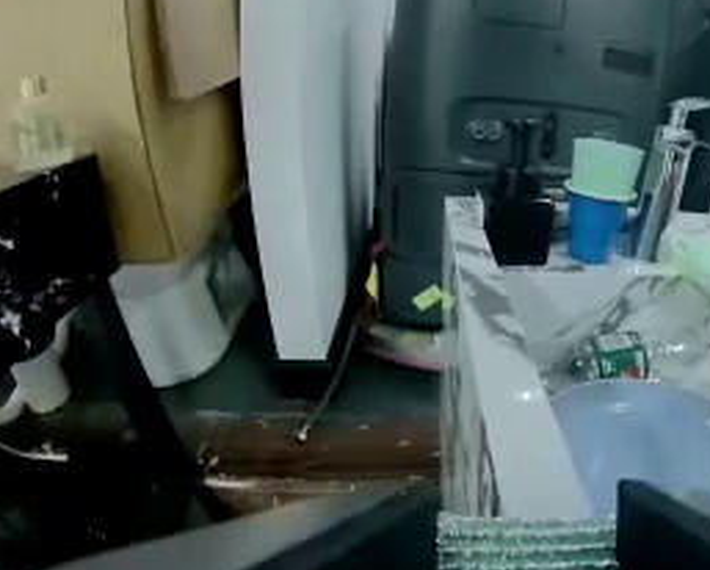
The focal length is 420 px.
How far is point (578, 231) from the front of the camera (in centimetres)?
36.8

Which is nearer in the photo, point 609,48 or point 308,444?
point 609,48

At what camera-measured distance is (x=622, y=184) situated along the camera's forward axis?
12.89 inches

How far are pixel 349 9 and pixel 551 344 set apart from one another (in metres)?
0.88

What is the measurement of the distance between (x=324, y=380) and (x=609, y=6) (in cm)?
90.0

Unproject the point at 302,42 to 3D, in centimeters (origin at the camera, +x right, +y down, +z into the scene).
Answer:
(-9.9, -36.4, 62.2)

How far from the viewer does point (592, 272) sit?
1.179ft

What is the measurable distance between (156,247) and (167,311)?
1.201ft

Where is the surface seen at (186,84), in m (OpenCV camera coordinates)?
(-0.219, -0.239, 0.515)

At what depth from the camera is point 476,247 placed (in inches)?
12.56

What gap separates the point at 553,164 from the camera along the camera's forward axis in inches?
27.19

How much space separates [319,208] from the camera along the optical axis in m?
0.80

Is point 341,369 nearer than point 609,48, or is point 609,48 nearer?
point 609,48

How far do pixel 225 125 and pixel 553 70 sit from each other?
0.55 meters

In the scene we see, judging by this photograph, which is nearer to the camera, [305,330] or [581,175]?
[581,175]

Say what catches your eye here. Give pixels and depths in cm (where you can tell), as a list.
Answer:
- dark grey bin (537,56): 61.5 cm
- cardboard box (59,76)

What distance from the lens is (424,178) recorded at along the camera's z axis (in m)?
0.75

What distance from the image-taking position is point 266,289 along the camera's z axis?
0.81 metres
